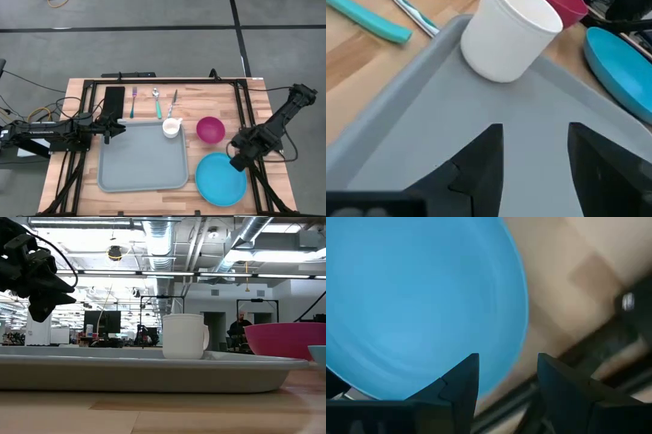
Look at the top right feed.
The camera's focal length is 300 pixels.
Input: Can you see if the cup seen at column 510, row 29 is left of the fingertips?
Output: Yes
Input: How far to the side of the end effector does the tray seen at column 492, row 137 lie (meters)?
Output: Left by 0.016 meters
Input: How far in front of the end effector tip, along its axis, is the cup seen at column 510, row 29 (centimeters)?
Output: 18.8 centimeters
